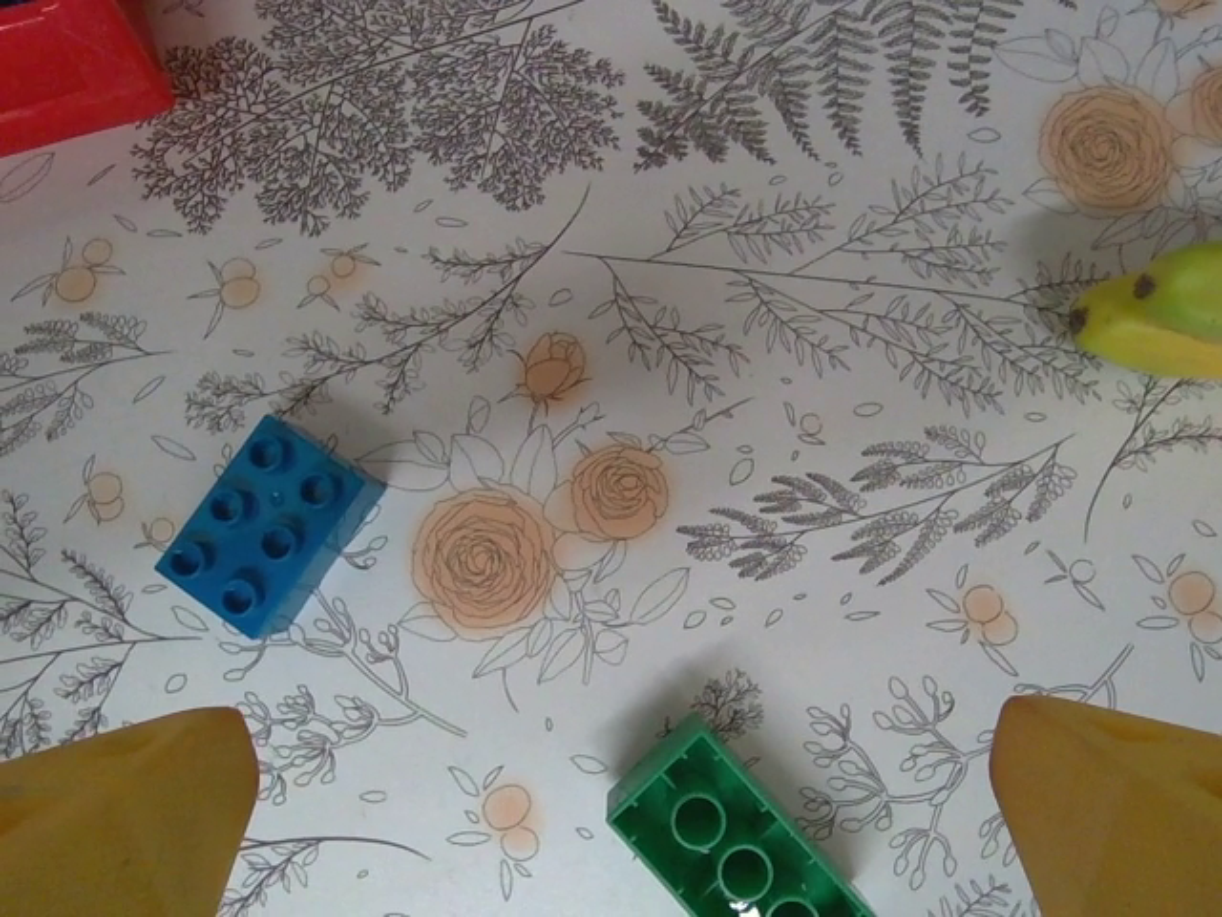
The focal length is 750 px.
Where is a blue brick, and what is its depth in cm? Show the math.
Position in the image: (270, 520)
Edge pixels: (211, 611), (326, 449)
Apparent span = √((326 - 211)² + (611 - 449)²) = 199 px
Actual span ≈ 4.8 cm
Depth = focal length · actual span / apparent span = 750 · 4.8 / 199 = 18.1 cm
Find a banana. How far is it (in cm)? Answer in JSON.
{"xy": [1156, 306], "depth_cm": 16.9}
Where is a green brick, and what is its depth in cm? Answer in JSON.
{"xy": [736, 841], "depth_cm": 17.5}
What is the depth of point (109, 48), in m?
0.18
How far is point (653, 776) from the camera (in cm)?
17.5
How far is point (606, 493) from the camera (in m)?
0.21
